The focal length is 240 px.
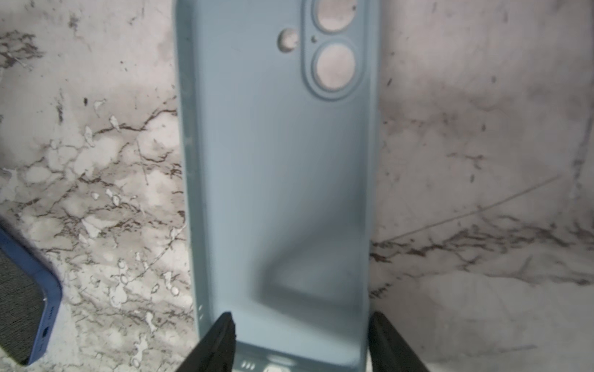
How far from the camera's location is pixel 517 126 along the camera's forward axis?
2.88 inches

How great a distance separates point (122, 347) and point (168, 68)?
0.473 ft

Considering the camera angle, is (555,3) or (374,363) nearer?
(555,3)

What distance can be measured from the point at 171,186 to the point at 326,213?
0.240 feet

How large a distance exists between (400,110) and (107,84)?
131 mm

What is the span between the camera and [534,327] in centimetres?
7.9

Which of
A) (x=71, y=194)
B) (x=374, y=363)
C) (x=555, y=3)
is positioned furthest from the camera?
(x=71, y=194)

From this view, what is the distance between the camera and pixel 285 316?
10.5 centimetres

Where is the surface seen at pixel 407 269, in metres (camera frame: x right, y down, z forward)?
(0.041, 0.029, 0.088)

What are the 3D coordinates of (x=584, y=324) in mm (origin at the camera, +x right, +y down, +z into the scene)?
(92, 41, 75)

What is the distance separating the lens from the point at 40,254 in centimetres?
15.0

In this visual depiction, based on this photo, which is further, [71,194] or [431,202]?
[71,194]

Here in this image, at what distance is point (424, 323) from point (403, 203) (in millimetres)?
43

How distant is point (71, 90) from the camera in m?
0.12

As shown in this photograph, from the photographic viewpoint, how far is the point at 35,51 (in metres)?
0.13

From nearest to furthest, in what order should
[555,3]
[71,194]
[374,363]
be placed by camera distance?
[555,3], [374,363], [71,194]

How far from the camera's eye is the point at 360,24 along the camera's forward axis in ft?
0.27

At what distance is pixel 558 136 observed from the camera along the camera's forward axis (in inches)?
2.78

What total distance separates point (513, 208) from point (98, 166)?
0.18 m

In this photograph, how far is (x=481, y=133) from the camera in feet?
0.25

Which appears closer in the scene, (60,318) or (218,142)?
(218,142)

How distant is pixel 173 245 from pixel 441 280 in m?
0.12

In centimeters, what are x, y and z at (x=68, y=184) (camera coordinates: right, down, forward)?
(-12.3, 0.0, 13.4)
